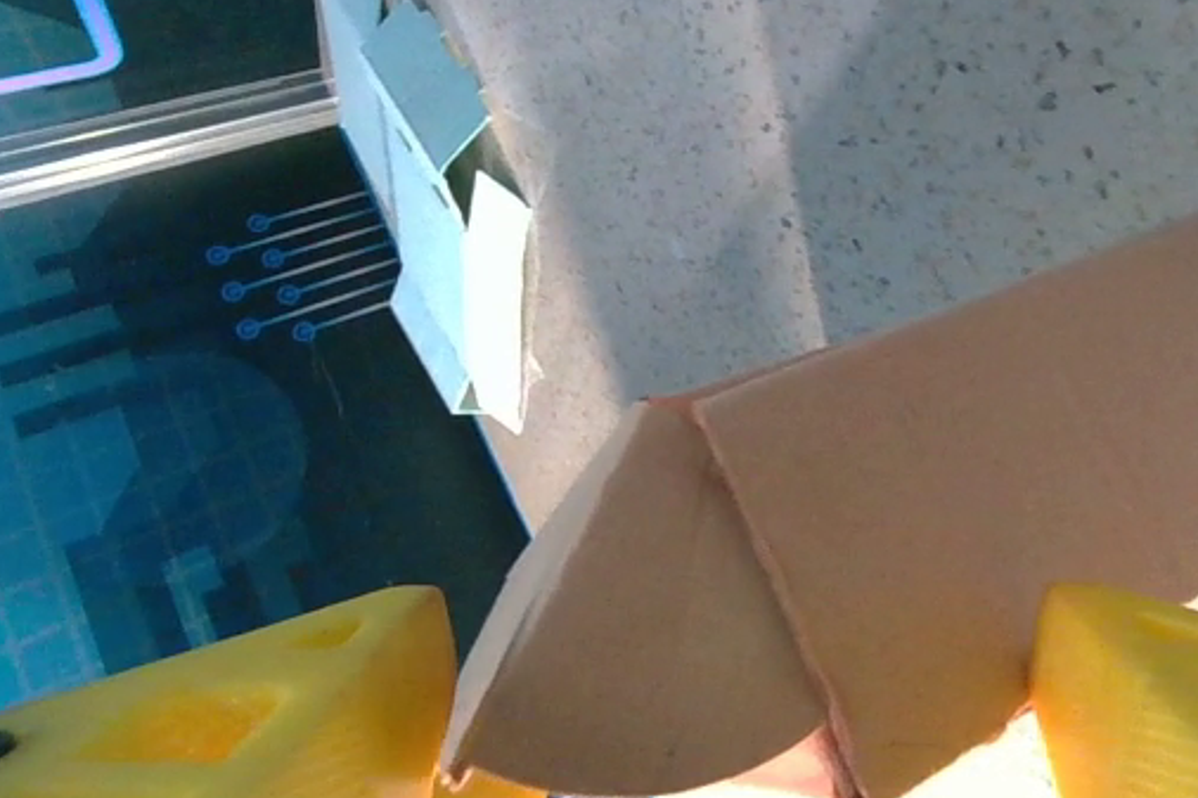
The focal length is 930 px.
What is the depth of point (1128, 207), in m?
0.159
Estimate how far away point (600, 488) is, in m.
0.094
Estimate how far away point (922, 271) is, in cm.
21.2
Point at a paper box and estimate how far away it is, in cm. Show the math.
Pixel: (784, 590)
Edge pixels: (850, 346), (984, 742)
Apparent size = √((984 − 850)² + (742 − 346)²) = 418 px
Actual size ≈ 4.3 cm
Depth = focal length × actual size ÷ apparent size = 930 × 4.3 ÷ 418 = 9.6 cm
